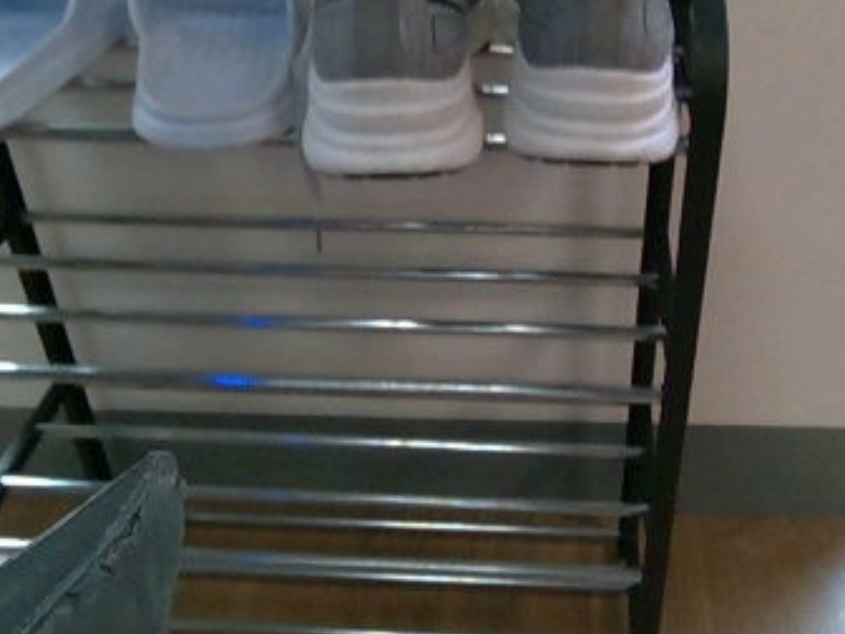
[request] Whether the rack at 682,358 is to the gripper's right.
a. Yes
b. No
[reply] a
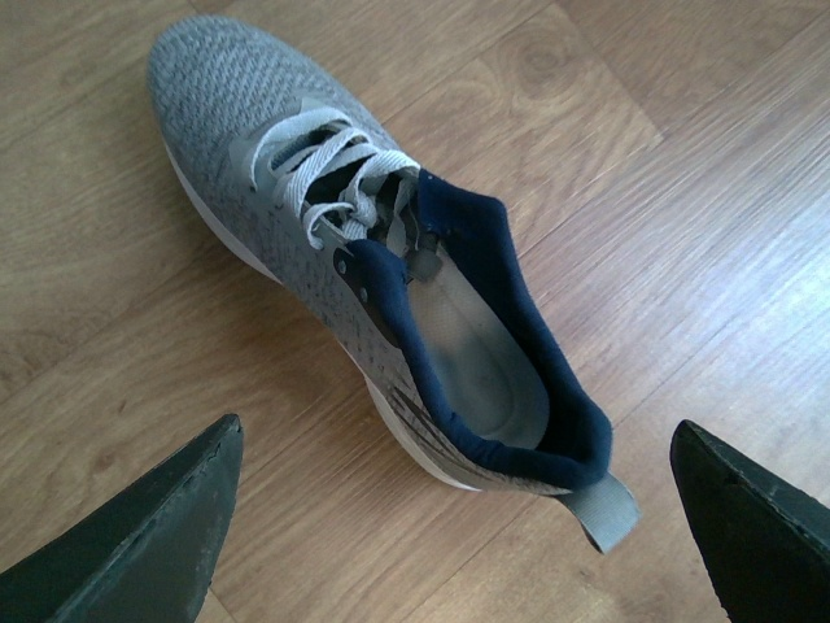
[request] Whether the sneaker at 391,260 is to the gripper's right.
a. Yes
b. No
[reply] b
